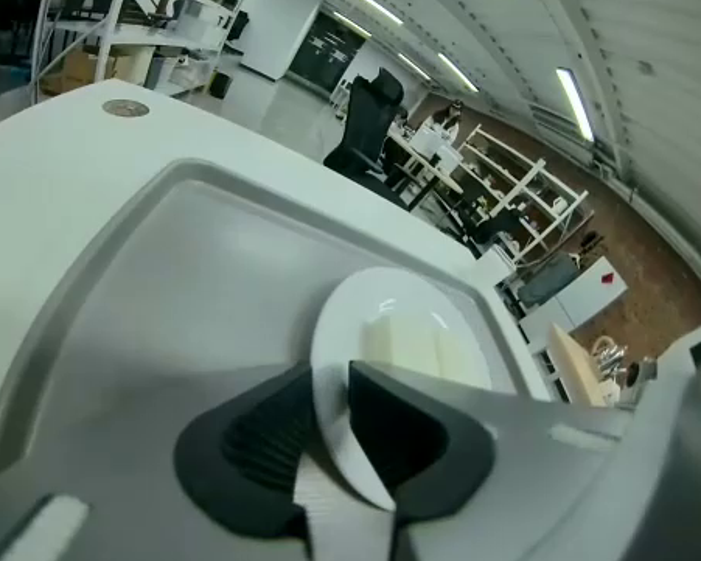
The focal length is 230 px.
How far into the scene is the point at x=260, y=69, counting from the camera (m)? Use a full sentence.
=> The point at x=260, y=69 sits 3.164 metres from the camera.
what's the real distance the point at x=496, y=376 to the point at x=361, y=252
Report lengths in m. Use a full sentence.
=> The distance separating the point at x=496, y=376 and the point at x=361, y=252 is roughly 0.150 metres.
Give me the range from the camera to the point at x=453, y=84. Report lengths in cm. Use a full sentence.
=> From the viewpoint of this photo, the point at x=453, y=84 is 345.7 centimetres away.
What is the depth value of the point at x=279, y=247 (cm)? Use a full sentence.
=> From where the picture was taken, the point at x=279, y=247 is about 11.6 centimetres away.
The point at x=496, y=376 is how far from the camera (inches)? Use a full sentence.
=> From the viewpoint of this photo, the point at x=496, y=376 is 6.8 inches away.
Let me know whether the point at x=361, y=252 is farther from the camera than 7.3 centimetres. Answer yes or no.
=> yes
